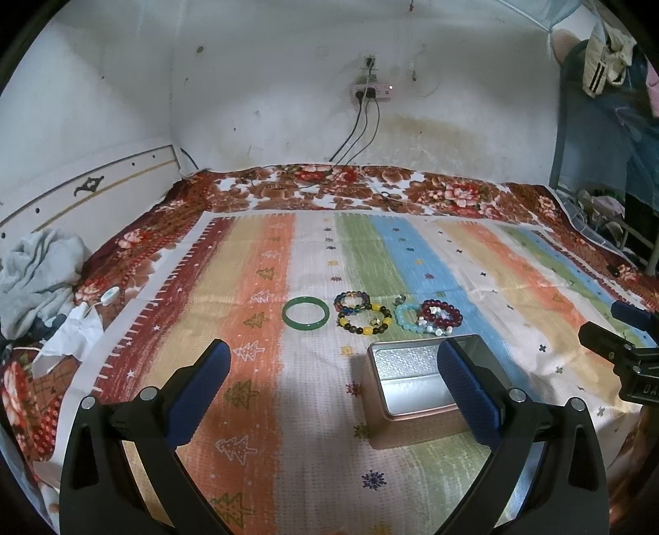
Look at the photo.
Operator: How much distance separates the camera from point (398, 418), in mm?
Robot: 179
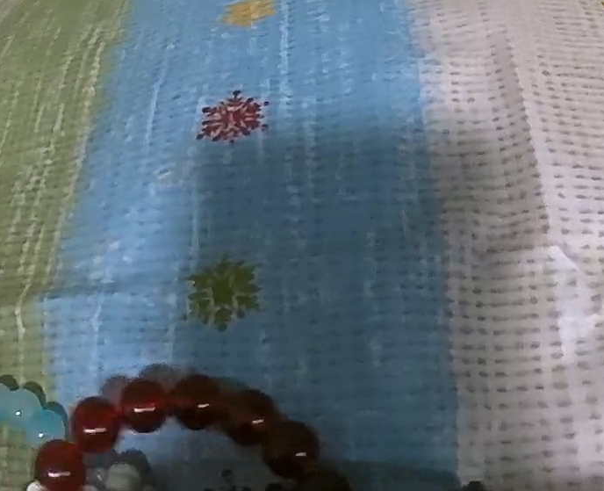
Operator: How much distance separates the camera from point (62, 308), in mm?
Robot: 150
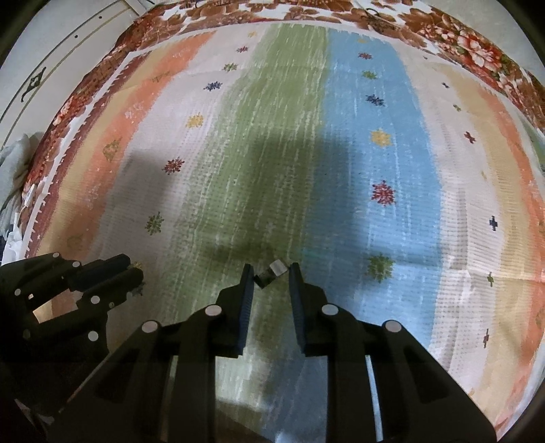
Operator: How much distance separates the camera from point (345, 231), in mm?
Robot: 147
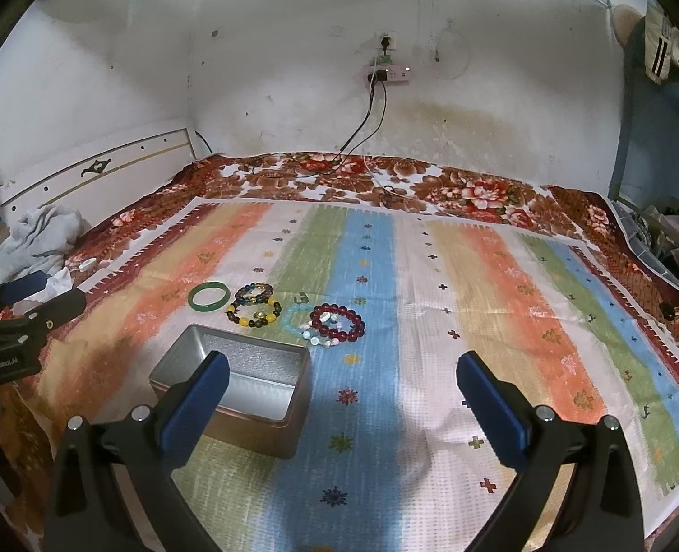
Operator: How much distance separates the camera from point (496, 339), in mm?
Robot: 362
